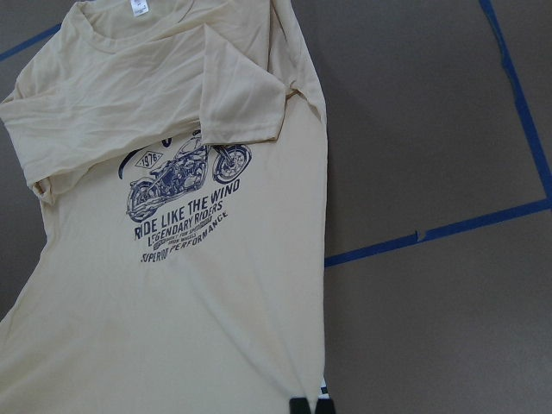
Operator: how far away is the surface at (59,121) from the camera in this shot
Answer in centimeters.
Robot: 51.7 cm
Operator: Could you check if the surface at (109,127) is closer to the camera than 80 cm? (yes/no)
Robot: yes
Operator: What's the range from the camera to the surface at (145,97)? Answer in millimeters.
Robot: 482 mm
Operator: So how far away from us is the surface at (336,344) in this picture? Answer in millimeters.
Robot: 422 mm
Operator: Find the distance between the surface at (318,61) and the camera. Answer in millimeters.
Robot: 438 mm
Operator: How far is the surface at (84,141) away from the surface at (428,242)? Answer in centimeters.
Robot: 42.6 cm
